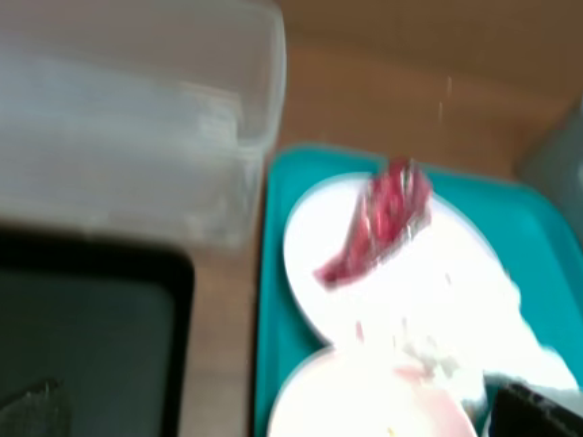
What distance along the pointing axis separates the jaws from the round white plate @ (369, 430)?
approx. 11.8 centimetres

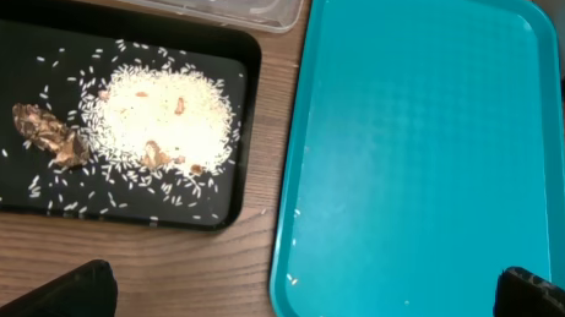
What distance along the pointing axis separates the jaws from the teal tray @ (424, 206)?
approx. 25.8 centimetres

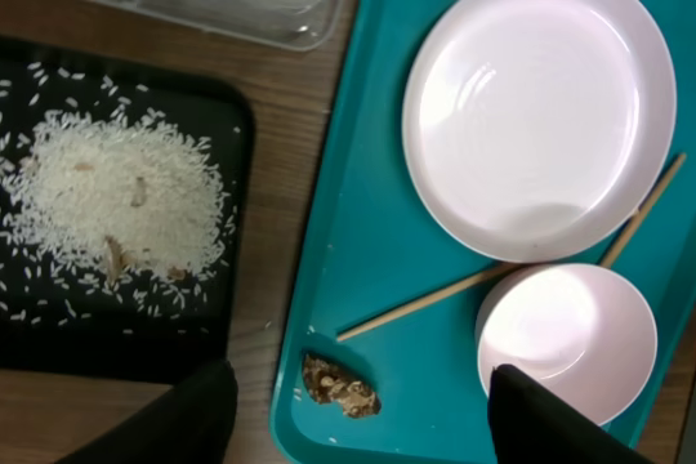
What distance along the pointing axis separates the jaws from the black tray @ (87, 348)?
approx. 14.8 centimetres

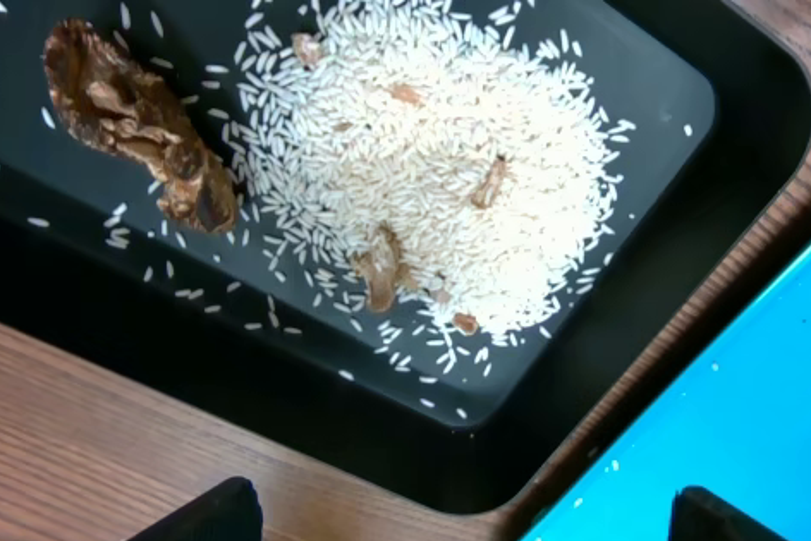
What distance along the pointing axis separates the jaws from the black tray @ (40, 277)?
approx. 10.6 centimetres

